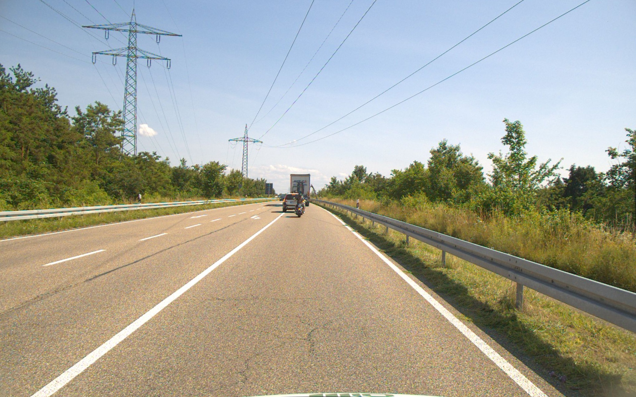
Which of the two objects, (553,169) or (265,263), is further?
(553,169)

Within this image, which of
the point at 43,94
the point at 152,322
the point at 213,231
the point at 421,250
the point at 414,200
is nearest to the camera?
the point at 152,322

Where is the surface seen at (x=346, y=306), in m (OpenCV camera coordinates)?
(0.31, 1.42, 7.15)

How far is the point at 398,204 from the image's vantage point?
41.2 metres

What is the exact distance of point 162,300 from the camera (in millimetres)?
7336

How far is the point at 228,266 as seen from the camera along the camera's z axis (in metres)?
10.9

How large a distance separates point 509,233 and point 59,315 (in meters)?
14.0

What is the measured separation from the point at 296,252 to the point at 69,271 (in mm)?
5407

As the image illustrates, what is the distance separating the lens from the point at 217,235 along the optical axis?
742 inches

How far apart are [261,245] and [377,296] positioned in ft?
25.4

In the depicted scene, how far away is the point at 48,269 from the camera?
10.0 meters

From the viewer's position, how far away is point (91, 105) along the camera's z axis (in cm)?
4602

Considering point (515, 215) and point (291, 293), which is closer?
point (291, 293)

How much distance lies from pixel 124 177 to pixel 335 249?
45.5 metres

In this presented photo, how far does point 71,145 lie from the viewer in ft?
138

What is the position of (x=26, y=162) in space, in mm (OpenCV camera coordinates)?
(-20733, -2199, 37401)

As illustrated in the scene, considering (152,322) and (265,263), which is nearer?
(152,322)

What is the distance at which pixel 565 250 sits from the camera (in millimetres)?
12951

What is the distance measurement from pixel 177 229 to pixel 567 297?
17.8 meters

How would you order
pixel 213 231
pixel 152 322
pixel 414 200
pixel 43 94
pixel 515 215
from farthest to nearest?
pixel 43 94 → pixel 414 200 → pixel 213 231 → pixel 515 215 → pixel 152 322

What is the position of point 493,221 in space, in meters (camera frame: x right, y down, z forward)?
(5.88, 0.86, 18.49)

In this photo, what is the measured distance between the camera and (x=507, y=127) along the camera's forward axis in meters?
24.8

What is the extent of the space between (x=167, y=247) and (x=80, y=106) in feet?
118
